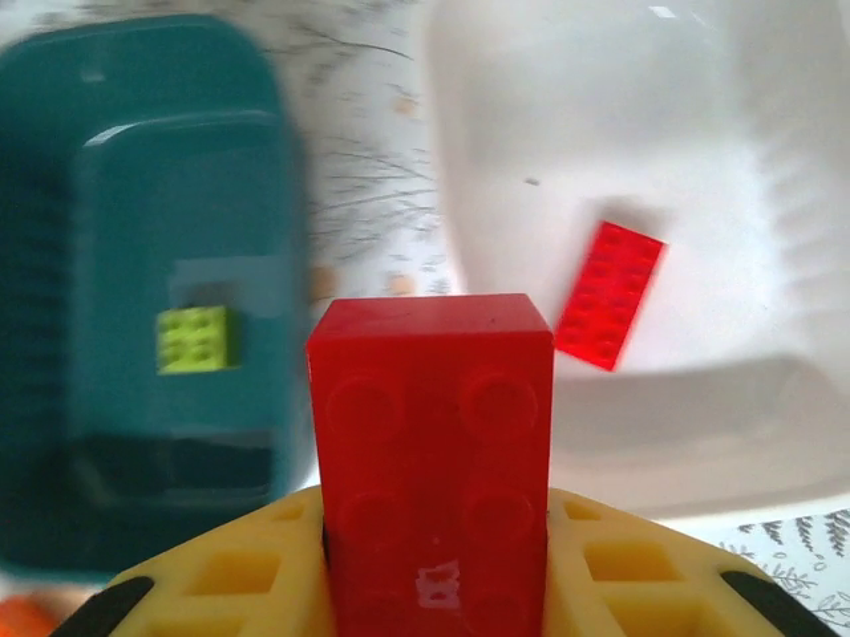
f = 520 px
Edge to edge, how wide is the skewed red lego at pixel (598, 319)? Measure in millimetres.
29 millimetres wide.
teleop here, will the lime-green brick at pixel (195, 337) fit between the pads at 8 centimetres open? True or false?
true
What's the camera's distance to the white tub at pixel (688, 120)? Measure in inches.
About 9.9 inches from the camera.
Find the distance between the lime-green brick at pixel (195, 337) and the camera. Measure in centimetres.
Roughly 25.8 centimetres from the viewpoint.
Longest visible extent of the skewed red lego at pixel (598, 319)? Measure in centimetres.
Around 6.3 centimetres long.
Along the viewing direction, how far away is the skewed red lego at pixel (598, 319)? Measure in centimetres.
23.3 centimetres.
